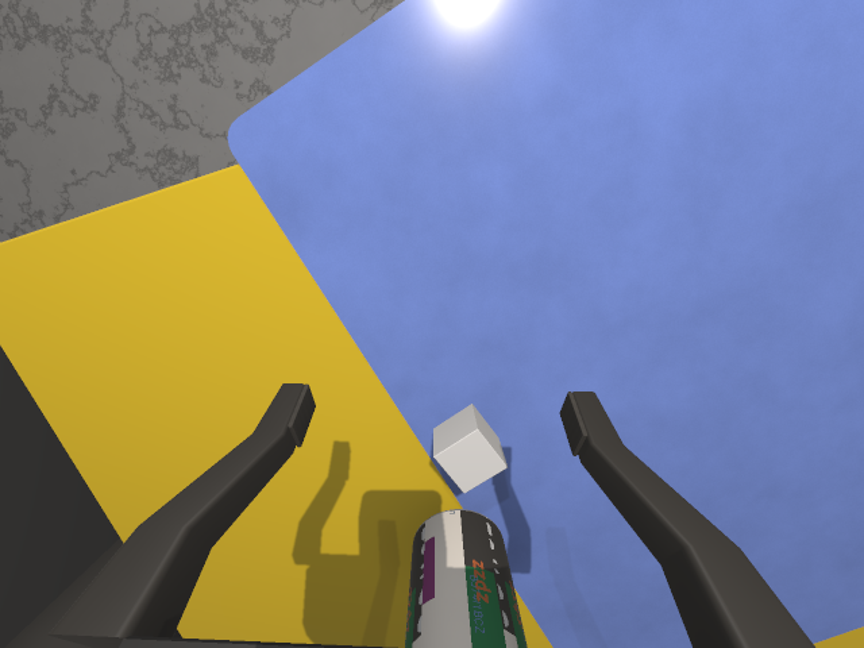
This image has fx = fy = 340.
Current distance from fingertips to the cube @ (467, 448)?
1) 3.5 inches
2) 5.0 inches
Answer: 1)
Fingertip proximity: the can @ (462, 586) or the surface at (705, 216)?
1) the can @ (462, 586)
2) the surface at (705, 216)
Answer: 1)
How far does the surface at (558, 142) sit to either side of the jaws?
1) 2.5 inches left
2) 2.5 inches right
Answer: 2)
left or right of the gripper, the surface at (774, 272)?
1) right
2) left
Answer: 1)
Distance the end effector must still advance to draw level with the surface at (774, 272)?
1) 6.4 inches
2) 2.5 inches
3) 1.6 inches
4) 4.0 inches
Answer: 4)
Tool tip moves 3 inches along its heading. Still short of the surface at (558, 142) afterwards?
1) No
2) Yes
Answer: 2)
